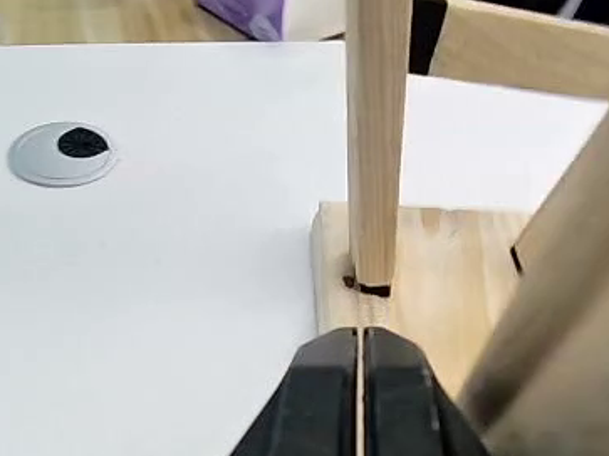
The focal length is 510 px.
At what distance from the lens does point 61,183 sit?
1.032ft

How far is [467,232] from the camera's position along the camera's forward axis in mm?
249

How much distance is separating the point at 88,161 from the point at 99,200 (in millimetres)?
35

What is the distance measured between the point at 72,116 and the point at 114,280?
0.14 m

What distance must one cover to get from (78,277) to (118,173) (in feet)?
0.27

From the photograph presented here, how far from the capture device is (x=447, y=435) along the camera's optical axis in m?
0.07

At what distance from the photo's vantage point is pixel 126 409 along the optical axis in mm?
219

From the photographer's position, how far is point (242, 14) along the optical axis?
1.594 feet

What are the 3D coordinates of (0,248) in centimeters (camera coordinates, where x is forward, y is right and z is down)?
(27.7, -15.5, 1.2)

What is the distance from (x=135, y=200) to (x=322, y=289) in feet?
0.46

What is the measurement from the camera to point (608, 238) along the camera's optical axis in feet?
0.19

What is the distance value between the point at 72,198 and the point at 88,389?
12.6 centimetres

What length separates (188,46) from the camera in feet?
1.44

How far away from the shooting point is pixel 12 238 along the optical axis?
0.28 m

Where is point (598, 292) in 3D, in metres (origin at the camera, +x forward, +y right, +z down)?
(0.061, 0.037, 0.008)

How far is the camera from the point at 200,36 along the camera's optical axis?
490 mm

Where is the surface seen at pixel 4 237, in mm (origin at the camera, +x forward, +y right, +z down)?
(282, -156, 6)

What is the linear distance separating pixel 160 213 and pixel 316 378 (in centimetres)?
24.7
